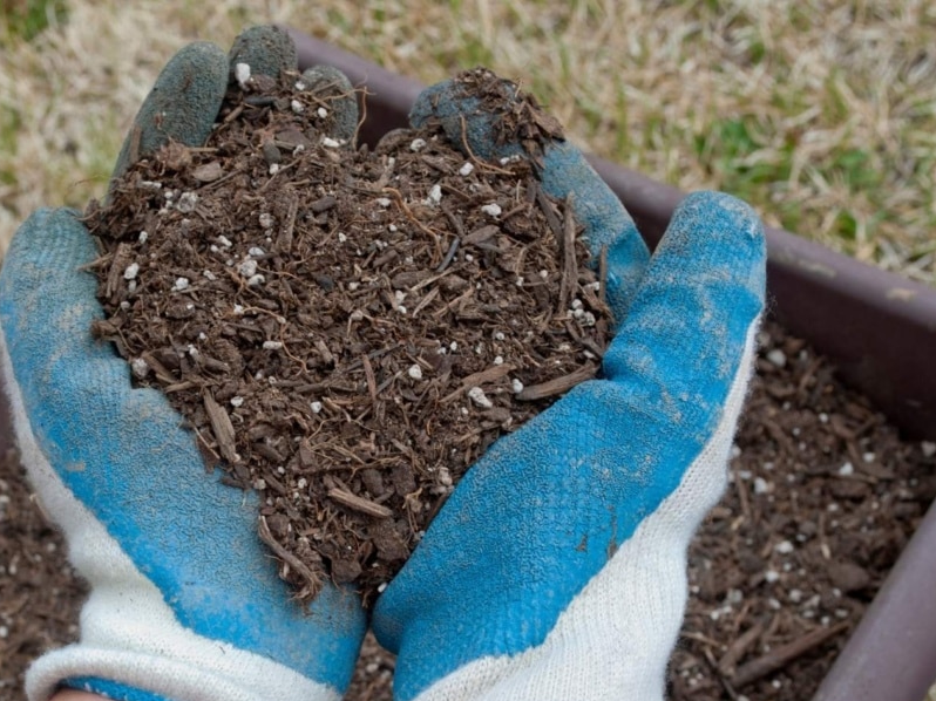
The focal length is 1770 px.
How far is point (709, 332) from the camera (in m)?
0.49
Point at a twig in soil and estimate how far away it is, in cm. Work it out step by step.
Position in the image: (785, 654)
Endpoints: (733, 681), (847, 623)
Apparent size = sqrt((847 - 733)^2 + (681 - 623)^2) = 128 px
True size ≈ 4.2 cm
Depth = focal length * true size / apparent size = 1770 * 4.2 / 128 = 58.1 cm
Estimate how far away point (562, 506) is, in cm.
47.7
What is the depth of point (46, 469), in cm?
50.7
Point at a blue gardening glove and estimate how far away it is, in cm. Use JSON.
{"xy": [167, 509], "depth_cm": 48.6}
